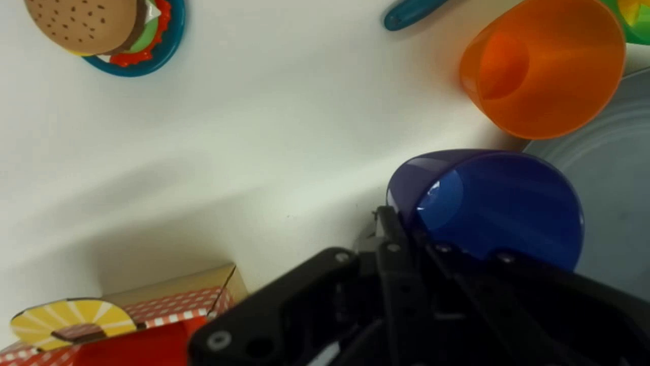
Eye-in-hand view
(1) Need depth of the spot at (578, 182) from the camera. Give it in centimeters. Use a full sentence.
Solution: Along the camera's viewing axis, the spot at (578, 182) is 30.1 centimeters out.
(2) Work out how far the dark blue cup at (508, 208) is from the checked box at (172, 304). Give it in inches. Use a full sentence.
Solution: The estimated distance from the checked box at (172, 304) to the dark blue cup at (508, 208) is 9.2 inches.
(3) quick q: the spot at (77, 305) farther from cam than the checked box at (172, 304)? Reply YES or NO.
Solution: NO.
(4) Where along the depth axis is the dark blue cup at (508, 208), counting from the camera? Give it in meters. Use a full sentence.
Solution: Measured from the camera, the dark blue cup at (508, 208) is 0.209 meters away.
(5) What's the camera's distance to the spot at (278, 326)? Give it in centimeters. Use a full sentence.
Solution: Along the camera's viewing axis, the spot at (278, 326) is 9.2 centimeters out.
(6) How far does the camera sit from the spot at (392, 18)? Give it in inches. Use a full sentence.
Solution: From the lens, the spot at (392, 18) is about 10.3 inches away.
